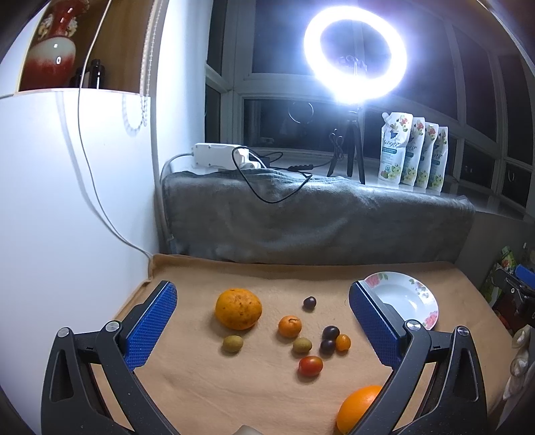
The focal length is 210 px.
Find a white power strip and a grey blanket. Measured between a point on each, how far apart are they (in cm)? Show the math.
White power strip: pixel (217, 155), depth ~ 40.6 cm
Grey blanket: pixel (317, 217), depth ~ 39.3 cm
Offset in the image plane ~ 23.9 cm
Depth offset = 40.6 - 39.3 = 1.3 cm
Distance = sqrt(offset in the image plane**2 + depth offset**2) = sqrt(23.9**2 + 1.3**2) = 23.9 cm
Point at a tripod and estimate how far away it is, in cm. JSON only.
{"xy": [350, 144], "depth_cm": 45.5}
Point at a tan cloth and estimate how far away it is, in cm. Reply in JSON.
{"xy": [207, 384], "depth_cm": 20.2}
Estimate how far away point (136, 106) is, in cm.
29.4
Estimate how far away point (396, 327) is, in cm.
6.1
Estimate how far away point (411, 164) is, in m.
0.50
